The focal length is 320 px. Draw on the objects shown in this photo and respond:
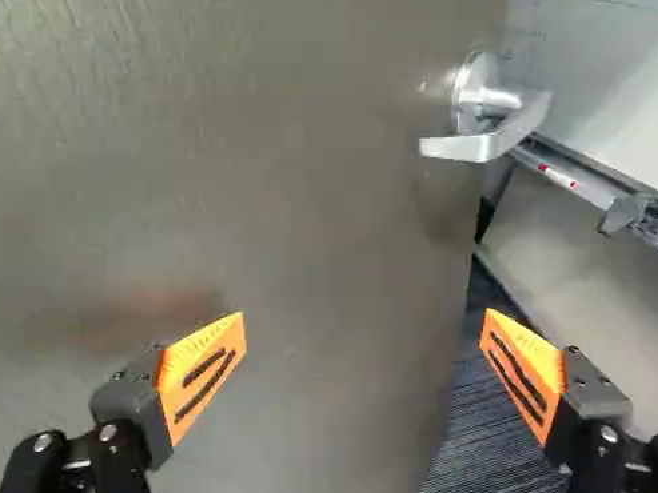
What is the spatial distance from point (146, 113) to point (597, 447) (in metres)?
0.199

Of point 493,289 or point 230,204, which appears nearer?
point 230,204

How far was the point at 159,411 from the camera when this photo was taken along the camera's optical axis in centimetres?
11.9

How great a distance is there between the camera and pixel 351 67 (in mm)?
193

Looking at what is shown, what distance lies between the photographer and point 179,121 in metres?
0.141

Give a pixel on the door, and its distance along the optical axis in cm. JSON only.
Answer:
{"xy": [186, 208], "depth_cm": 15.6}

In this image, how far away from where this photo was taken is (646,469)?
0.294 ft

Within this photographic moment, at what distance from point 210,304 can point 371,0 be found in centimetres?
20.0

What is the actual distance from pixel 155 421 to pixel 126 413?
0.40 inches

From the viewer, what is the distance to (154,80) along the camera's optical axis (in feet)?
0.425

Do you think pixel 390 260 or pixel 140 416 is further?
pixel 390 260

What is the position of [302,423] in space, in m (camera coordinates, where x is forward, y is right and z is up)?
(0.298, -0.024, -0.165)

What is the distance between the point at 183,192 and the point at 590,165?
90.9 cm

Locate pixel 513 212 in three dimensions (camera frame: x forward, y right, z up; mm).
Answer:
(1245, 759, 140)

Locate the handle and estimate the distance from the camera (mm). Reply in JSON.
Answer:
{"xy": [485, 137], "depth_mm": 228}

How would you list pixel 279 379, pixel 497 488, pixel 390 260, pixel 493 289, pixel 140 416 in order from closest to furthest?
pixel 140 416
pixel 279 379
pixel 390 260
pixel 497 488
pixel 493 289

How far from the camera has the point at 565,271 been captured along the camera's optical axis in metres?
0.992

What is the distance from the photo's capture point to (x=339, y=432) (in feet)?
1.192

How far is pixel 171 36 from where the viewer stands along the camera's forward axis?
128 mm
